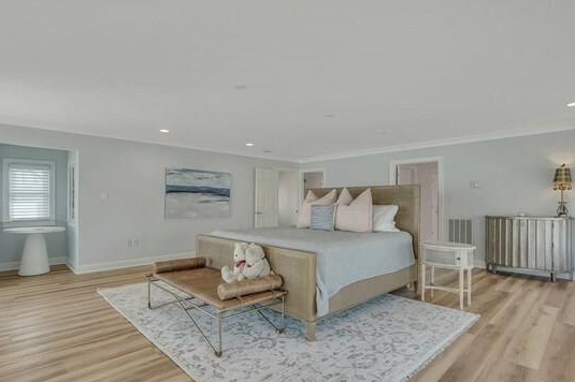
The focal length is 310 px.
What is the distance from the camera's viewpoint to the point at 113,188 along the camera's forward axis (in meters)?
5.06

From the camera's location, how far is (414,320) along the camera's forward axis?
114 inches

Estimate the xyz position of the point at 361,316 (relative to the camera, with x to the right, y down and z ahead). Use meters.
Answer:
(0.73, 1.24, 3.00)

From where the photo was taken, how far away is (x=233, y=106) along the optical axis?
3.64m

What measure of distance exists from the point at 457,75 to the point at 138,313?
3.71 m

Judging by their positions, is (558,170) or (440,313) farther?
(558,170)

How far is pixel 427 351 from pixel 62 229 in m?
5.16

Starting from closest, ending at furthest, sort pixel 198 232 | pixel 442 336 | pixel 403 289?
1. pixel 442 336
2. pixel 403 289
3. pixel 198 232

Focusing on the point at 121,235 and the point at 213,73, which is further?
the point at 121,235

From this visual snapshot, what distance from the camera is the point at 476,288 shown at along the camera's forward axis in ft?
13.2

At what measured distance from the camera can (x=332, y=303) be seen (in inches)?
103

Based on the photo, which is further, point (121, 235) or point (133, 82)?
point (121, 235)

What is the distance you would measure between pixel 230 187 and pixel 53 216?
3238 mm

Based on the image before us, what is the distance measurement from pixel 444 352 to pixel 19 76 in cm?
422

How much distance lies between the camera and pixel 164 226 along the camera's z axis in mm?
5674

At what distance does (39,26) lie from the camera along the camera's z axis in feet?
6.41

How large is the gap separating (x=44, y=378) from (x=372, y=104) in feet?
12.3

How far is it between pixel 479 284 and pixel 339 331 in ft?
8.70

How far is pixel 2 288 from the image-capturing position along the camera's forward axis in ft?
12.6

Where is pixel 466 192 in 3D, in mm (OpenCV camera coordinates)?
(3058, 36, 5331)

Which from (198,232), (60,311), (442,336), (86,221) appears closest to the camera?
(442,336)

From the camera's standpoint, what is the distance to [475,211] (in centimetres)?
523

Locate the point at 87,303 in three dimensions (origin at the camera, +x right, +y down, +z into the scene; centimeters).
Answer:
(-220, 124, 328)
